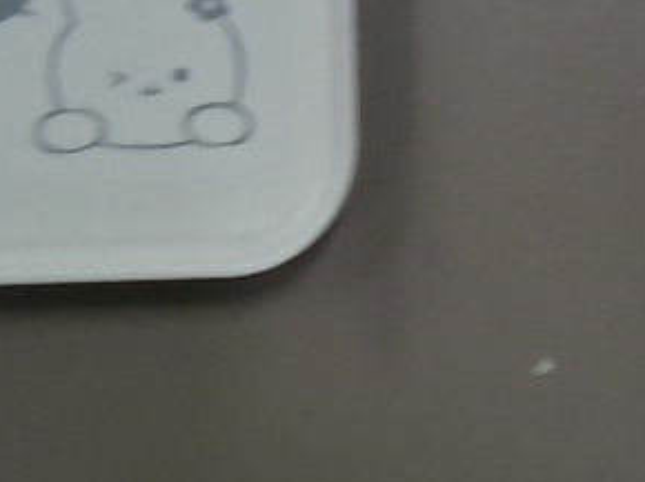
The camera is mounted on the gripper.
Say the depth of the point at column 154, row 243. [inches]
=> 11.4 in.
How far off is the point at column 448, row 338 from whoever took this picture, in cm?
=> 28.6 cm.
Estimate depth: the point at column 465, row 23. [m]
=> 0.287 m.
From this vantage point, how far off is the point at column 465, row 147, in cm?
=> 28.7 cm.
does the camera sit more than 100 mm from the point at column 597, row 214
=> Yes.
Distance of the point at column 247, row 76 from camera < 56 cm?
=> Yes.
